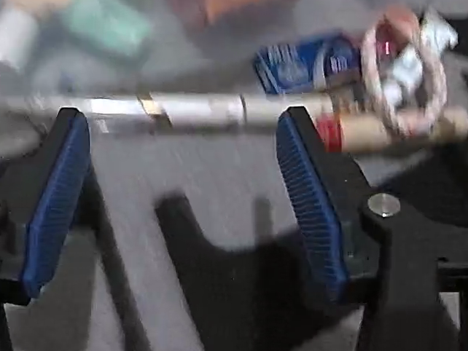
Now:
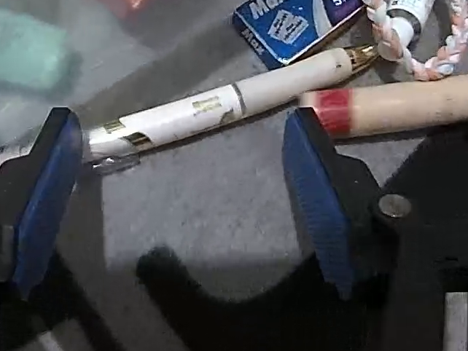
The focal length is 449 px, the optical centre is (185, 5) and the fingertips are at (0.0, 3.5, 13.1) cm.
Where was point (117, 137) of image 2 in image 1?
[146, 112]
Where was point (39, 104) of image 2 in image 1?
[108, 68]
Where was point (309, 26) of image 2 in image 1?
[308, 78]
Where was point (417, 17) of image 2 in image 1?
[406, 86]
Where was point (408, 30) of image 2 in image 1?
[397, 93]
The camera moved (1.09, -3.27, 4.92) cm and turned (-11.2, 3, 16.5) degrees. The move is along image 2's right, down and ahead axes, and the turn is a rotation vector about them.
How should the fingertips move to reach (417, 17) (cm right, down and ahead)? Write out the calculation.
Same point in image 1: (406, 86)
Lens distortion: large, but it mostly cancels out here
Corrected for the turn = (406, 86) rotated by (11.2, -3, -16.5) degrees = (378, -63)
Parallax in y = -63 - 17 = -80 px
Pixels from centre = -63 - 5 = -68 px
Depth = (focal length * move down - pixels from centre * move ahead) / parallax = (449 * (-3.27) - (-68) * 4.92) / (-80) = (-1468.23 - (-334.56)) / (-80) = -1133.67 / (-80) = 14.2 cm
Right of the camera ≈ 8.1 cm
Down from the camera ≈ 0.4 cm
Offset = (right, down, depth) - fingertips = (8.1, 0.4, 14.2) - (0.0, 3.5, 13.1) = (8.1, -3.1, 1.1) cm
Would the fingertips close on that exact spot? no
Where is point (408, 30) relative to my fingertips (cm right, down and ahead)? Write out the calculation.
Same point in image 1: (397, 93)
Lens distortion: large, but it mostly cancels out here
Corrected for the turn = (397, 93) rotated by (11.2, -3, -16.5) degrees = (371, -54)
Parallax in y = -54 - 30 = -84 px
Pixels from centre = -54 - 5 = -59 px
Depth = (focal length * move down - pixels from centre * move ahead) / parallax = (449 * (-3.27) - (-59) * 4.92) / (-84) = (-1468.23 - (-290.28)) / (-84) = -1177.95 / (-84) = 14.0 cm
Right of the camera ≈ 7.6 cm
Down from the camera ≈ 0.9 cm
Offset = (right, down, depth) - fingertips = (7.6, 0.9, 14.0) - (0.0, 3.5, 13.1) = (7.6, -2.6, 0.9) cm
Would the fingertips close on that exact spot? no
